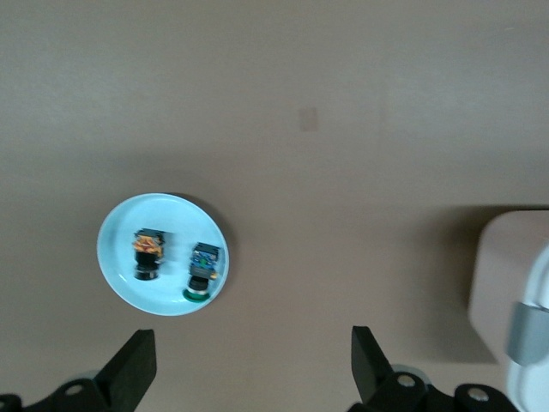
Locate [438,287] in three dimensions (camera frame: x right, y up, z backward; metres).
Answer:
(0.238, -0.114, -0.487)

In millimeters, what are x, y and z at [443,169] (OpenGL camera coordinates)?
(223, 54, -445)

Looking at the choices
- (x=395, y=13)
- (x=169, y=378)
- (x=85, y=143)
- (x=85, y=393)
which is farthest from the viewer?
(x=169, y=378)

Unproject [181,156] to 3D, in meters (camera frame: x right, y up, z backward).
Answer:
(-0.130, 0.072, -0.451)

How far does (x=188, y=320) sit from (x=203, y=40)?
1.306 ft

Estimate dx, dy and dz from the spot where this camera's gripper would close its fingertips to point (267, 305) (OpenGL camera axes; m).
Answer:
(-0.005, -0.083, -0.338)

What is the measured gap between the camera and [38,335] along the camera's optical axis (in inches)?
20.74

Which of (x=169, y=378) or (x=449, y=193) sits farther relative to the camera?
(x=169, y=378)

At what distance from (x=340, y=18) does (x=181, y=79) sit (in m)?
0.213

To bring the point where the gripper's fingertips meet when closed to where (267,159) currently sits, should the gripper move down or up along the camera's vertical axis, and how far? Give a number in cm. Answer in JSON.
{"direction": "up", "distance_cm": 13.0}

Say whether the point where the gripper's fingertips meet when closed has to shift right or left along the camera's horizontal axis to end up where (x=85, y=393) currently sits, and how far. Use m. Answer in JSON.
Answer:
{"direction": "left", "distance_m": 0.049}

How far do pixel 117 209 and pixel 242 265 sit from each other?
189mm

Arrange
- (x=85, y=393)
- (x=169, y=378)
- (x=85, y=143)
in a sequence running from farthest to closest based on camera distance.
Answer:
(x=169, y=378)
(x=85, y=143)
(x=85, y=393)

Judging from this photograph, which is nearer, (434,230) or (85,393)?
(85,393)

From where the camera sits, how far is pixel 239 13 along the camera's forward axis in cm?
40.5

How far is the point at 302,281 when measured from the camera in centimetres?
49.1

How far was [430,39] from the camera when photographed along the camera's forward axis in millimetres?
406

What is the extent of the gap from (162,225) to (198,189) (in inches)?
2.96

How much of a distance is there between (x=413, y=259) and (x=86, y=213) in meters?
0.475

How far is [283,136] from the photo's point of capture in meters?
0.440

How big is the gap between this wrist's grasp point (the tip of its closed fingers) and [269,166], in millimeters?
311

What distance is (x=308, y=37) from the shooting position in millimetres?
409

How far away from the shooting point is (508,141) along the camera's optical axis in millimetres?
433

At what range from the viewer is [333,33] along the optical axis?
1.337 ft

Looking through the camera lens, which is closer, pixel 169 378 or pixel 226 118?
pixel 226 118

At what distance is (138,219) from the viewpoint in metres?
0.471

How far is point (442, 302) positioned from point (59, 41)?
63.4 centimetres
